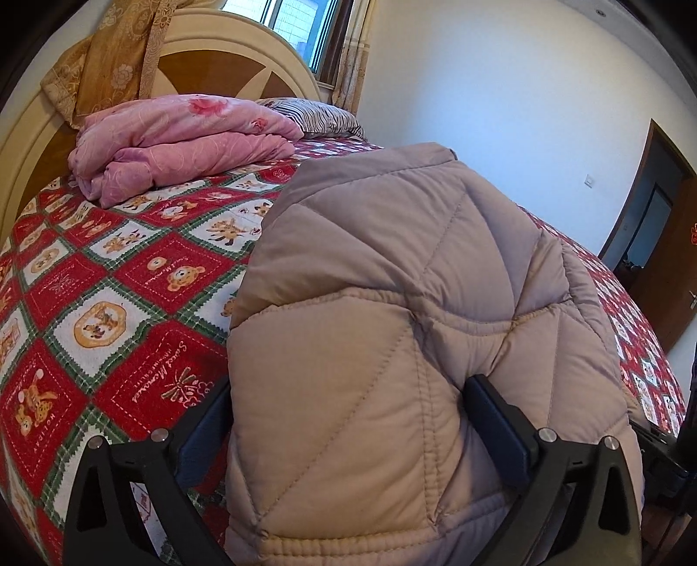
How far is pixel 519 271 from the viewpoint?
12.2cm

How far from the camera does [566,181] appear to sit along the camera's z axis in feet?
4.975

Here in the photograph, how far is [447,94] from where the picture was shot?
146.6 centimetres

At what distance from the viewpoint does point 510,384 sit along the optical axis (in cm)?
9.9

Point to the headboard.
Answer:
(244, 57)

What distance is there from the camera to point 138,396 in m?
0.118

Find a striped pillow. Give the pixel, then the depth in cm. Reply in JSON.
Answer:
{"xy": [323, 113], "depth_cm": 94.8}

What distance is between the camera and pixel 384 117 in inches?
66.55

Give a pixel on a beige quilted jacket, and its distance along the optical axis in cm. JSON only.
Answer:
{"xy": [392, 314], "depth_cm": 10.1}

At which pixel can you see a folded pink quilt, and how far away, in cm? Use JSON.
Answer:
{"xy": [183, 139], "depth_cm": 35.8}

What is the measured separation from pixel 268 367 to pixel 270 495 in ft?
0.146

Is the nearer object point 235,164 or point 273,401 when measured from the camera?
point 273,401

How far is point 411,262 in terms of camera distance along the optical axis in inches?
4.14

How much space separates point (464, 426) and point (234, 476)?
0.089 m

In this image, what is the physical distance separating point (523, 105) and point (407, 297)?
2.313 m

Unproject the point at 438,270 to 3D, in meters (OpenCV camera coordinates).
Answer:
(0.036, -0.013, 0.106)

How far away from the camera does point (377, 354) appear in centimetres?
9.2

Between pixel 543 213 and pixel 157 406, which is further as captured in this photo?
pixel 543 213

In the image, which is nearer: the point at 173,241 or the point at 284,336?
the point at 284,336

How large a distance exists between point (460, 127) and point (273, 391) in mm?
2194

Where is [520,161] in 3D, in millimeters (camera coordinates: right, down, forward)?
(1326, -1091, 1588)
